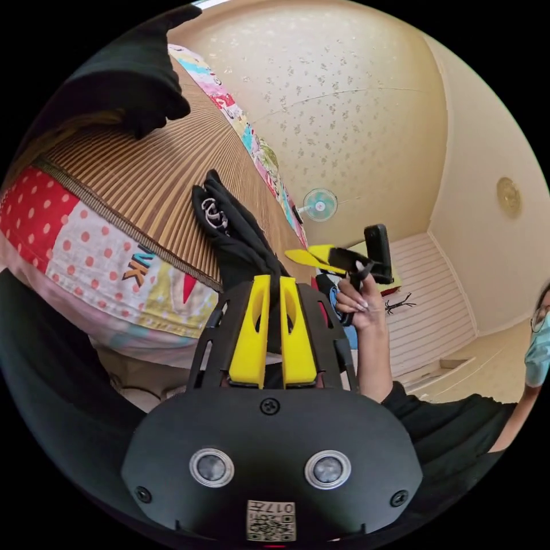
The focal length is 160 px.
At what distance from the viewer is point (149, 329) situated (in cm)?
15.8

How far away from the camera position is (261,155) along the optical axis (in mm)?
1053

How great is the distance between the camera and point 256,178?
0.71 m

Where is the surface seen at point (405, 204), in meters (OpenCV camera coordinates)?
(1.972, -1.177, 1.860)

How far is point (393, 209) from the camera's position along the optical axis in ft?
6.44

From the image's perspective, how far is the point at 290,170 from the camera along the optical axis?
1512 mm

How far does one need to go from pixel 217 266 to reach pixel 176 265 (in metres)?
0.09

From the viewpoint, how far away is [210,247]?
25.4 cm

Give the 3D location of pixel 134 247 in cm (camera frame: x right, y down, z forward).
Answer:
(-15.3, -3.6, 13.0)

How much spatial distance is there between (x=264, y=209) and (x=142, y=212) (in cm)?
60.1

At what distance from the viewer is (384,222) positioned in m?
2.17

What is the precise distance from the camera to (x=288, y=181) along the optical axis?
162.9cm

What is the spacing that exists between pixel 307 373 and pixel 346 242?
2808 millimetres

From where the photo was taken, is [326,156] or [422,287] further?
[422,287]

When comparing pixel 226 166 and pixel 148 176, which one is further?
pixel 226 166

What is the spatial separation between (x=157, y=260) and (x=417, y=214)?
10.849 feet

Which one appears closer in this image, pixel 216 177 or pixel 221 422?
pixel 221 422

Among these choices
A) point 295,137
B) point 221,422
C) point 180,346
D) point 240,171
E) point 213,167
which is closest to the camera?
point 221,422

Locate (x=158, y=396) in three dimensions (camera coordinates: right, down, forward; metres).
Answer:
(-0.562, 0.542, 0.517)

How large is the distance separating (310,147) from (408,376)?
10.597 ft

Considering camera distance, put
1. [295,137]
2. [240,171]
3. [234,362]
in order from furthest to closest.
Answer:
[295,137], [240,171], [234,362]

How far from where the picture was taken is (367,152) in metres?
1.29

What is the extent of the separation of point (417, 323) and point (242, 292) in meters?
2.91
